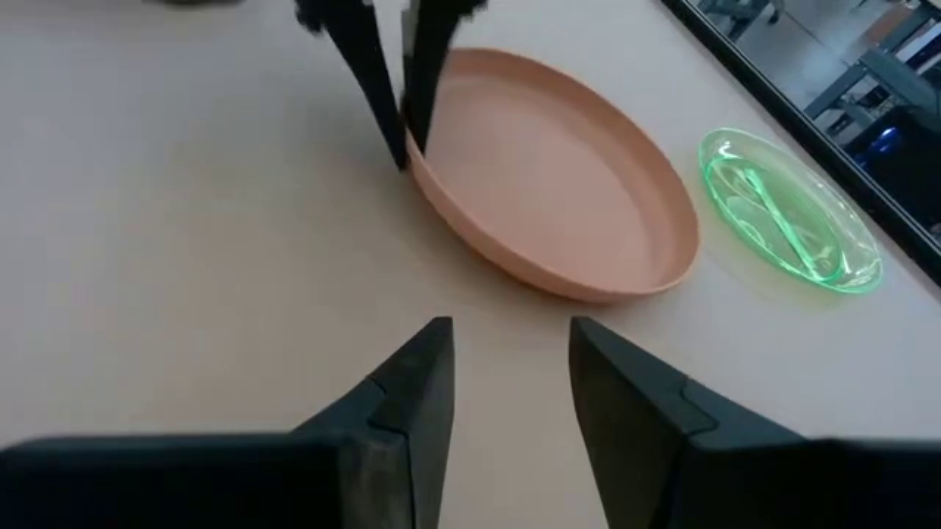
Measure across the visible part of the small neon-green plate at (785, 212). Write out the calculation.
Actual size ≈ 16.1 cm
Opposite edges: (703, 143), (874, 286)
Size in the image = sqrt((874 - 703)^2 + (286 - 143)^2) = 223 px
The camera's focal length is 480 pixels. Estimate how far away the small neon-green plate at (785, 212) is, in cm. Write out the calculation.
Depth = focal length * actual size / size in the image = 480 * 16.1 / 223 = 34.7 cm
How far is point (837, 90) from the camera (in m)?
3.296
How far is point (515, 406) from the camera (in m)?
0.193
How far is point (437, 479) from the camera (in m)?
0.080
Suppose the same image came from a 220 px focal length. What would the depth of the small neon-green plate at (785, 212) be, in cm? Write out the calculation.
Depth = focal length * actual size / size in the image = 220 * 16.1 / 223 = 15.9 cm
